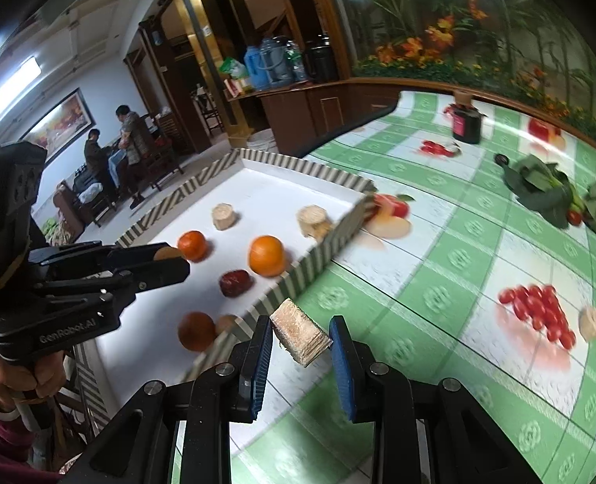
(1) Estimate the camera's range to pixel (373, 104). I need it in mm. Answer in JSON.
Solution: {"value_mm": 1139}
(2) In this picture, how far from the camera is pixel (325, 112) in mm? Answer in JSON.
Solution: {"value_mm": 1292}
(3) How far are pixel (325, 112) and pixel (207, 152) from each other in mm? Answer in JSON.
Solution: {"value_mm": 2427}
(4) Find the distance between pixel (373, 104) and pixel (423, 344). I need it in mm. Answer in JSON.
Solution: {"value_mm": 1345}
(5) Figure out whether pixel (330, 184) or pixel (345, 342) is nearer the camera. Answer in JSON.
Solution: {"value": "pixel (345, 342)"}
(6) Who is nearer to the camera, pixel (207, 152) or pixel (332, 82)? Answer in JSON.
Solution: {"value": "pixel (332, 82)"}
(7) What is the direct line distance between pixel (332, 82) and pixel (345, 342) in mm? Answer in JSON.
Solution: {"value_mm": 1437}
